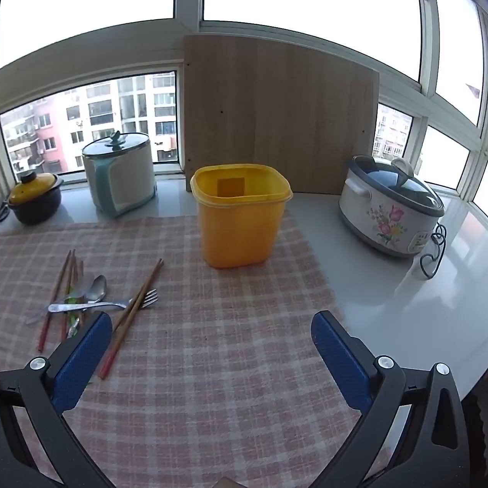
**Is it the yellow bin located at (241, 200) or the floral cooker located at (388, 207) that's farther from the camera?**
The floral cooker.

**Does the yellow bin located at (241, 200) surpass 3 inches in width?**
Yes.

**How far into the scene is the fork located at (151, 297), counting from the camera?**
13.8 inches.

